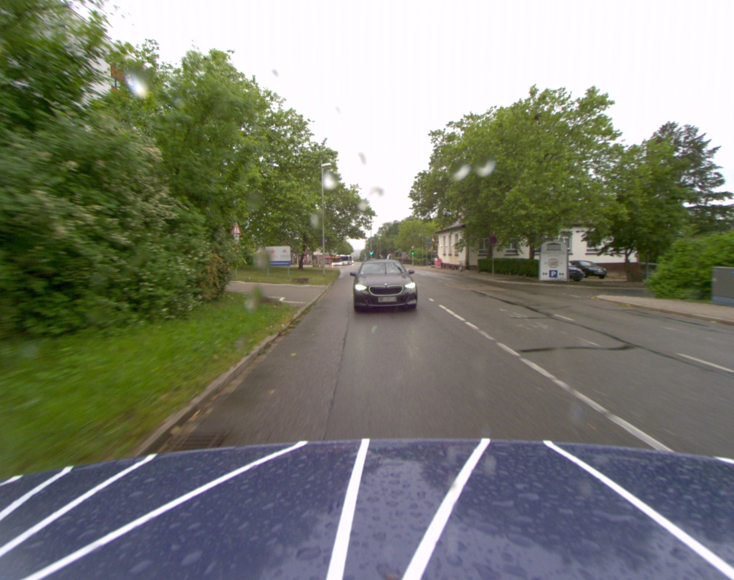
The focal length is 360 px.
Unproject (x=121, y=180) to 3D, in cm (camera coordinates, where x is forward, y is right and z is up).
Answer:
(629, -445, 199)

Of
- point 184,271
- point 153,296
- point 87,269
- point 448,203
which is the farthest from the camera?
point 448,203

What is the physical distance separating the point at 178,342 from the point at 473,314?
7.18 m

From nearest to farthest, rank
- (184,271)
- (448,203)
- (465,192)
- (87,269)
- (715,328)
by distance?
(87,269)
(184,271)
(715,328)
(465,192)
(448,203)

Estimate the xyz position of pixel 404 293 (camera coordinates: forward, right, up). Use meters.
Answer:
(10.87, 1.15, -0.07)

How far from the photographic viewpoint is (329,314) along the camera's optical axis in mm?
11066

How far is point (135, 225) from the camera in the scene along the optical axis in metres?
7.93

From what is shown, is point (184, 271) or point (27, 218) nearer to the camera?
point (27, 218)

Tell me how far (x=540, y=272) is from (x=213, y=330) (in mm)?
20604

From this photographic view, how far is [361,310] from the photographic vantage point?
11289mm

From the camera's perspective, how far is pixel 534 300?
1332 centimetres

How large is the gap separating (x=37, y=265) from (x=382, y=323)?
21.5 feet

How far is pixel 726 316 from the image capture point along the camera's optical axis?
9151 mm

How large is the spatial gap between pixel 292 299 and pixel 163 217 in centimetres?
706

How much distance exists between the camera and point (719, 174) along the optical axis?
126 ft

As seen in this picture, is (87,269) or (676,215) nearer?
(87,269)

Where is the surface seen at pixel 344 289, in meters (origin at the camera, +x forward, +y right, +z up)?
(19.13, -1.23, 0.08)

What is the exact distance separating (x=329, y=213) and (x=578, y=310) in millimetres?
31596

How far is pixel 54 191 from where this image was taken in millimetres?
5266

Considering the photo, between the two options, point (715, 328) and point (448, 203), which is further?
point (448, 203)

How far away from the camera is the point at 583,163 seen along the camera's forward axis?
20.8 meters

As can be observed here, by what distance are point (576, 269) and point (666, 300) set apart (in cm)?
1068

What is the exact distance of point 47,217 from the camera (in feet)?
14.7
